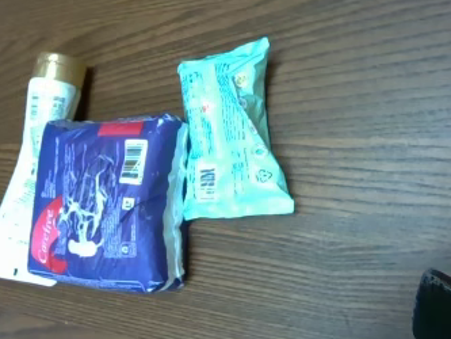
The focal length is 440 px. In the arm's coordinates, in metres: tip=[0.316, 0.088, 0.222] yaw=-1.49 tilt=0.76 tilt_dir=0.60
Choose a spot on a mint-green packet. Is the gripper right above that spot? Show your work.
Mint-green packet: pixel (237, 186)
Going straight down, the gripper lands at: (343, 248)
Gap right in the image ≈ -0.069 m
Gap up in the image ≈ 0.043 m
Image right, in the arm's axes = (cos(yaw), sin(yaw)) = (cos(-1.49), sin(-1.49)) = (0.081, -0.997)
Image up, in the arm's axes = (-sin(yaw), cos(yaw)) = (0.997, 0.081)
Move = gap right · image right + gap up · image up = -0.069 · (0.081, -0.997) + 0.043 · (0.997, 0.081) = (0.037, 0.072) m
New position = tip + move = (0.316, 0.088) + (0.037, 0.072) = (0.353, 0.160) m
Length of the move = √(0.037² + 0.072²) = 0.081 m
Lined up (within 0.02 m)? 0.081 ≥ 0.02, so no
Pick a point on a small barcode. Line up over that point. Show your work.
Small barcode: pixel (136, 145)
Going straight down, the gripper lands at: (343, 248)
Gap right in the image ≈ -0.135 m
Gap up in the image ≈ 0.072 m
Image right, in the arm's axes = (cos(yaw), sin(yaw)) = (cos(-1.49), sin(-1.49)) = (0.081, -0.997)
Image up, in the arm's axes = (-sin(yaw), cos(yaw)) = (0.997, 0.081)
Move = gap right · image right + gap up · image up = -0.135 · (0.081, -0.997) + 0.072 · (0.997, 0.081) = (0.061, 0.140) m
New position = tip + move = (0.316, 0.088) + (0.061, 0.140) = (0.377, 0.228) m
Length of the move = √(0.061² + 0.140²) = 0.153 m
Already lined up (within 0.02 m)? 0.153 ≥ 0.02, so no
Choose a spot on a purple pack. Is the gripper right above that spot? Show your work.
Purple pack: pixel (104, 244)
Going straight down, the gripper lands at: (343, 248)
Gap right in the image ≈ -0.157 m
Gap up in the image ≈ 0.001 m
Image right, in the arm's axes = (cos(yaw), sin(yaw)) = (cos(-1.49), sin(-1.49)) = (0.081, -0.997)
Image up, in the arm's axes = (-sin(yaw), cos(yaw)) = (0.997, 0.081)
Move = gap right · image right + gap up · image up = -0.157 · (0.081, -0.997) + 0.001 · (0.997, 0.081) = (-0.012, 0.157) m
New position = tip + move = (0.316, 0.088) + (-0.012, 0.157) = (0.304, 0.245) m
Length of the move = √((-0.012)² + 0.157²) = 0.157 m
Lined up (within 0.02 m)? 0.157 ≥ 0.02, so no
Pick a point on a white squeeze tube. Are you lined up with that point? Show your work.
White squeeze tube: pixel (60, 71)
Going straight down, the gripper lands at: (343, 248)
Gap right in the image ≈ -0.235 m
Gap up in the image ≈ 0.151 m
Image right, in the arm's axes = (cos(yaw), sin(yaw)) = (cos(-1.49), sin(-1.49)) = (0.081, -0.997)
Image up, in the arm's axes = (-sin(yaw), cos(yaw)) = (0.997, 0.081)
Move = gap right · image right + gap up · image up = -0.235 · (0.081, -0.997) + 0.151 · (0.997, 0.081) = (0.132, 0.247) m
New position = tip + move = (0.316, 0.088) + (0.132, 0.247) = (0.448, 0.335) m
Length of the move = √(0.132² + 0.247²) = 0.280 m
Lined up (within 0.02 m)? 0.280 ≥ 0.02, so no
